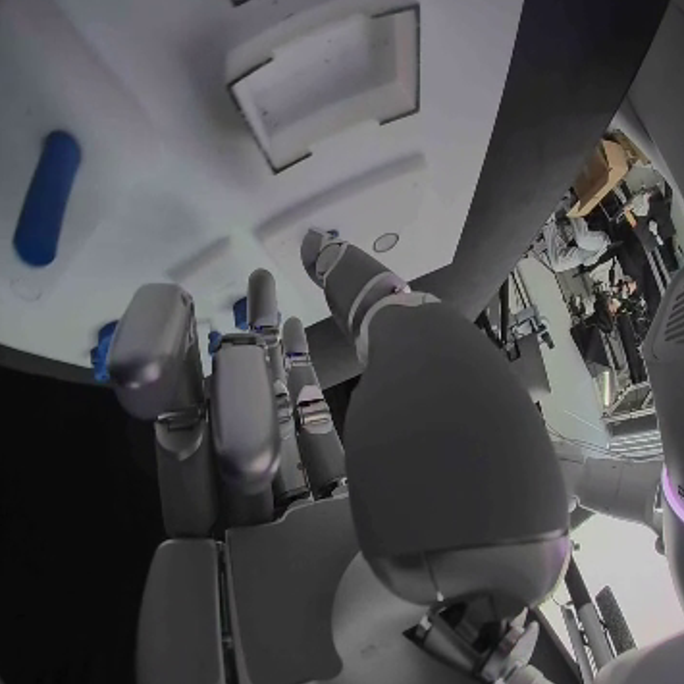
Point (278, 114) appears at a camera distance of 3 inches.
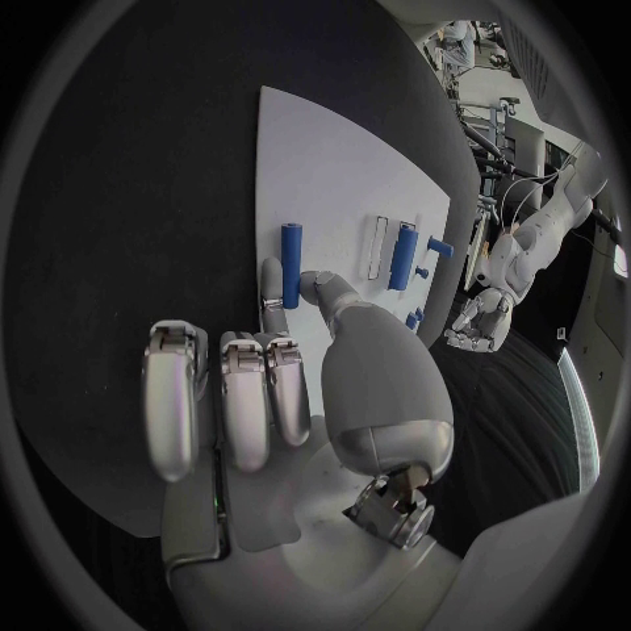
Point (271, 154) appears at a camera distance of 4 inches.
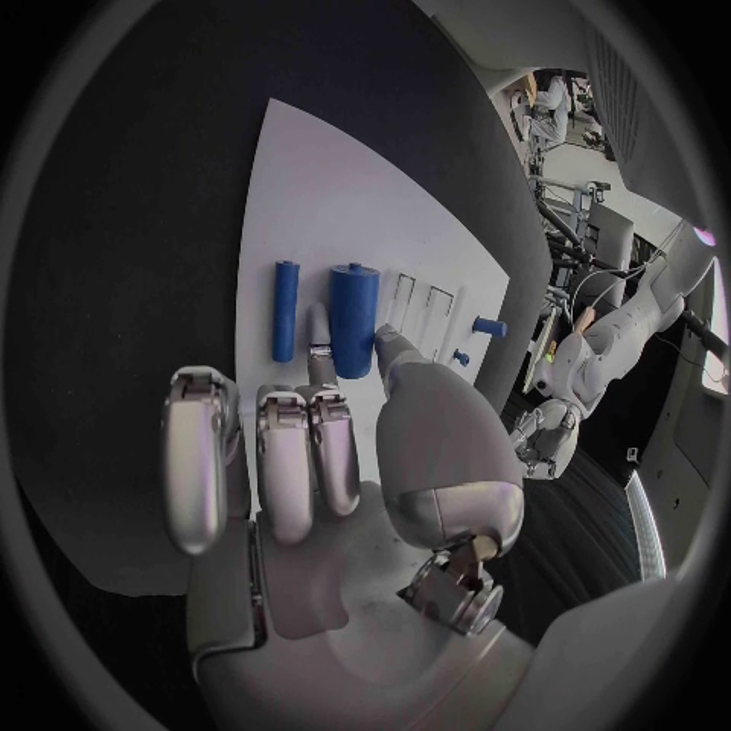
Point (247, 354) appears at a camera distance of 5 inches.
